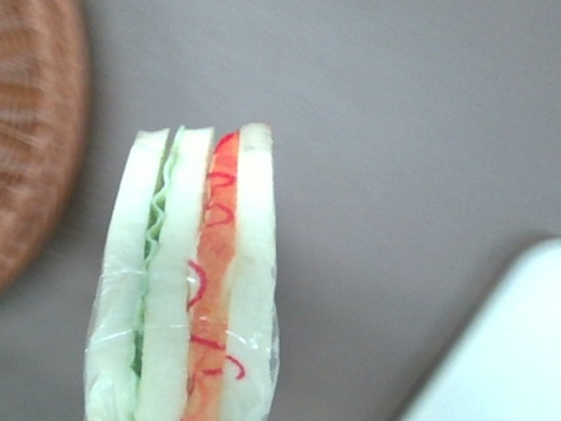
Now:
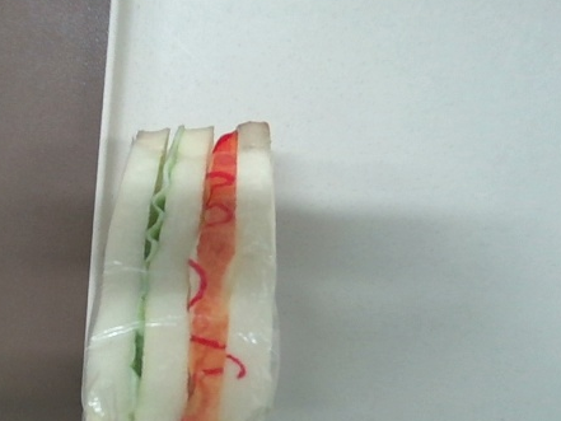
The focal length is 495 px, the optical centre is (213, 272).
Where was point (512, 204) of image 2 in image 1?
out of view
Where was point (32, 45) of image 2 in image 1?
[423, 287]
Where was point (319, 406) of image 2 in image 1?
out of view
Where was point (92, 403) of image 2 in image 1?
moved
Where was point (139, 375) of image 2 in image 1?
moved
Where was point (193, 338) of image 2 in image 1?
moved
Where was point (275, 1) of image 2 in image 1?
out of view
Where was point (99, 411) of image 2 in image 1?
moved
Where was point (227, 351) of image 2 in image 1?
moved
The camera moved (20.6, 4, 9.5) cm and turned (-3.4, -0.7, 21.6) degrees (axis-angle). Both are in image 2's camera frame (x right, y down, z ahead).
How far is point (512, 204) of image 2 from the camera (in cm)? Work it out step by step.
Match in image 1: out of view, so can't triangulate
Estimated depth ≈ 23.7 cm
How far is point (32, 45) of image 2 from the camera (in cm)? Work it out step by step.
Match in image 1: (423, 287)
Lens distortion: small
Corrected for the turn = (423, 287) rotated by (3.4, 0.7, -21.6) degrees = (416, 178)
Disparity in x = 416 - 32 = 384 px
Pixels from centre = 416 - 213 = 203 px
Depth = (focal length * move right - pixels from centre * move ahead) / disparity = (495 * 20.6 - 203 * 9.5) / 384 = (10197 - 1928.5) / 384 = 8268.5 / 384 = 21.5 cm
